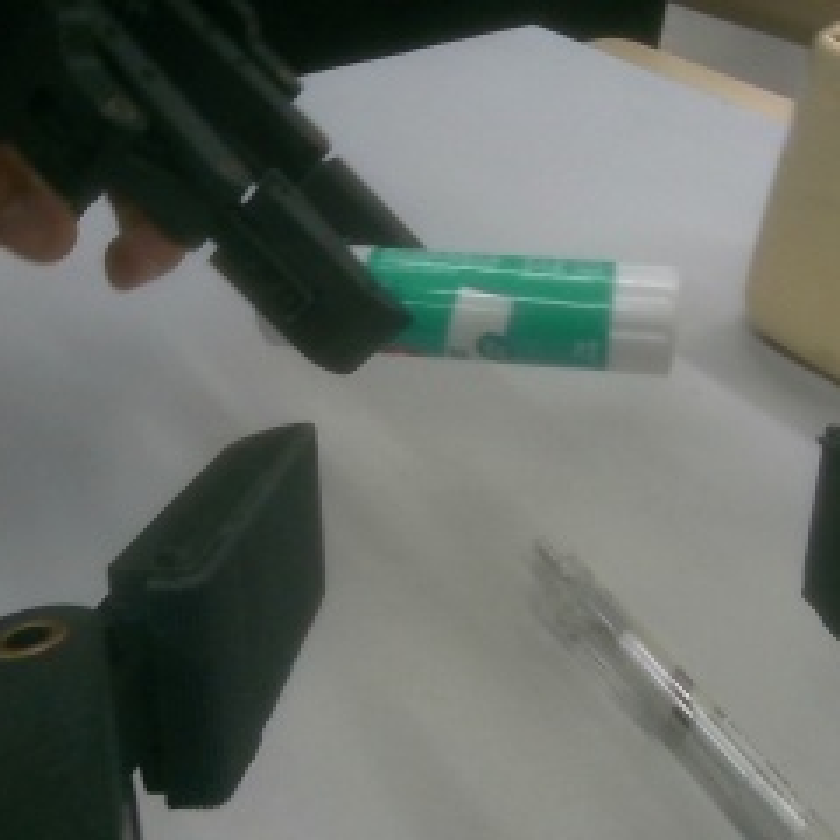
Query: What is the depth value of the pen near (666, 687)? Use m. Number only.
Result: 0.190
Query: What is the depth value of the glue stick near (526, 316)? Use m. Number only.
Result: 0.166
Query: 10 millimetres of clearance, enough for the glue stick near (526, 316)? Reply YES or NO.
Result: NO
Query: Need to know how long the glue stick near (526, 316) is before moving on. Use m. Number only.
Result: 0.060
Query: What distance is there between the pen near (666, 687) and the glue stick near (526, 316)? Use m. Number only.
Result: 0.100
